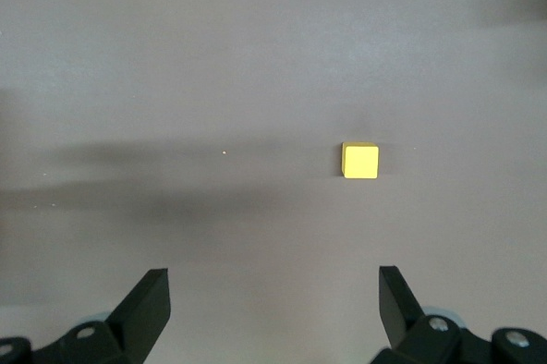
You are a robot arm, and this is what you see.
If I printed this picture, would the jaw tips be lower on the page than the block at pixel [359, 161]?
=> yep
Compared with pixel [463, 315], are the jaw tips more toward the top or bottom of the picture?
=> top
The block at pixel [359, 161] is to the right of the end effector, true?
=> yep
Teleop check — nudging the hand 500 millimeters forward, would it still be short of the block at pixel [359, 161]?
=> nope
